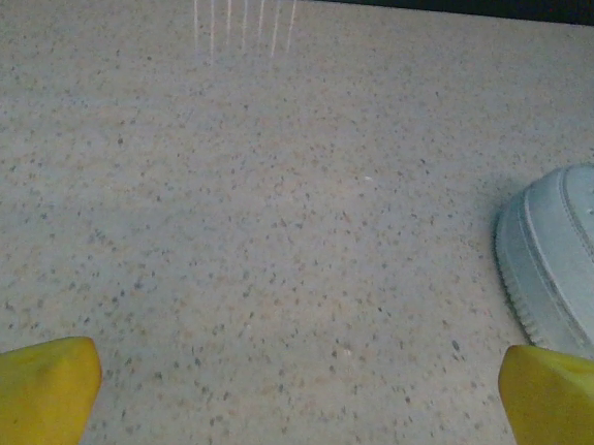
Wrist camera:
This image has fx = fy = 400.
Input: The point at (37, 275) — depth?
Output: 7.6 inches
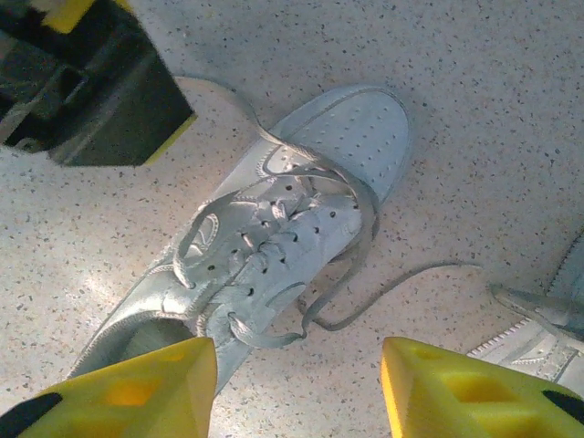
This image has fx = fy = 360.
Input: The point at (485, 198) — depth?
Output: 10.8 inches
